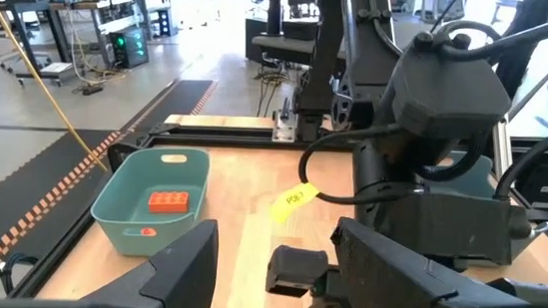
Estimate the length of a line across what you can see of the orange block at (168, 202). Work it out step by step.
Real span ~ 6.7 cm
Endpoints: (149, 202), (188, 202)
Span in the image = 188 - 149 = 39 px
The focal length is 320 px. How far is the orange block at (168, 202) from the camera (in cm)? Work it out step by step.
Depth = focal length * real span / span in the image = 320 * 6.7 / 39 = 55.0 cm
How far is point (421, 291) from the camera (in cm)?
6.1
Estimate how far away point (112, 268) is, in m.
0.457
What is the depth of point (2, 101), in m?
3.660
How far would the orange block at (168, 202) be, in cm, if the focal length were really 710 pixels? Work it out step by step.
Depth = focal length * real span / span in the image = 710 * 6.7 / 39 = 122.0 cm
